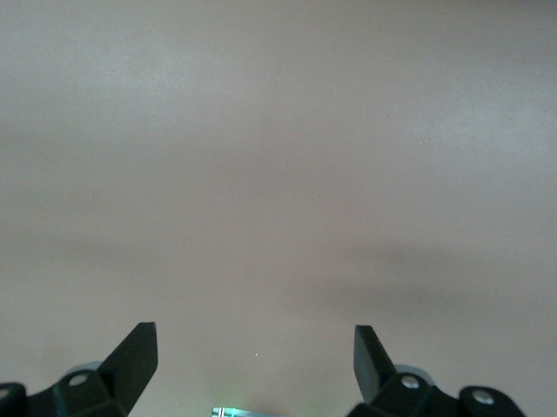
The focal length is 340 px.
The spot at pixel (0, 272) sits 611mm from the camera.
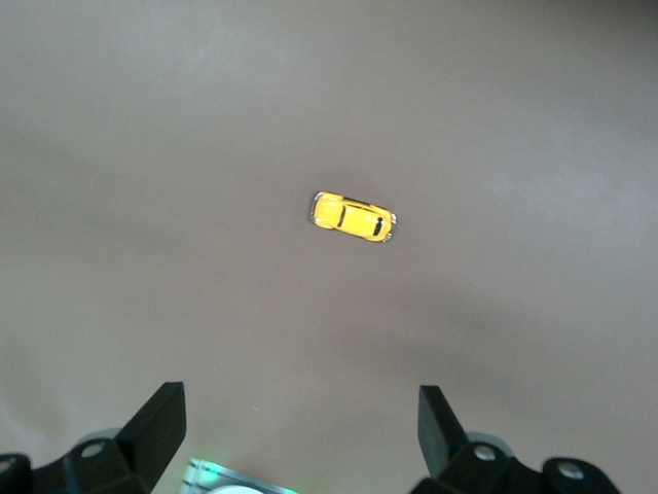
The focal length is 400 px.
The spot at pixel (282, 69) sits 514mm from the camera.
